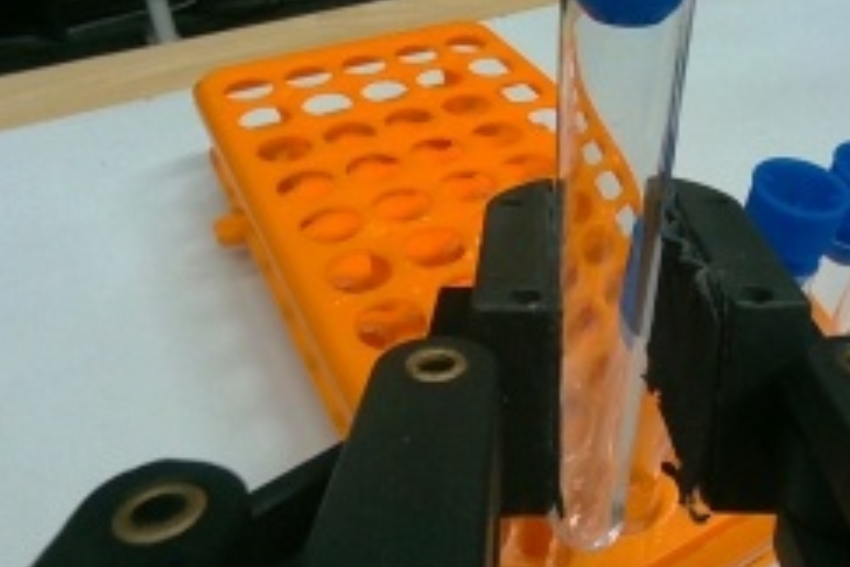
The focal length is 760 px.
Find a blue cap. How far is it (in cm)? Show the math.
Pixel: (799, 194)
Opposite edges: (750, 194), (835, 236)
Span in pixels = √((835 - 750)² + (236 - 194)²) = 95 px
Physical span ≈ 1.5 cm
Depth = focal length · physical span / span in pixels = 760 · 1.5 / 95 = 12.0 cm
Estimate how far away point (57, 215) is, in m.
0.293
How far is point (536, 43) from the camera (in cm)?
42.8
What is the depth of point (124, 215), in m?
0.295
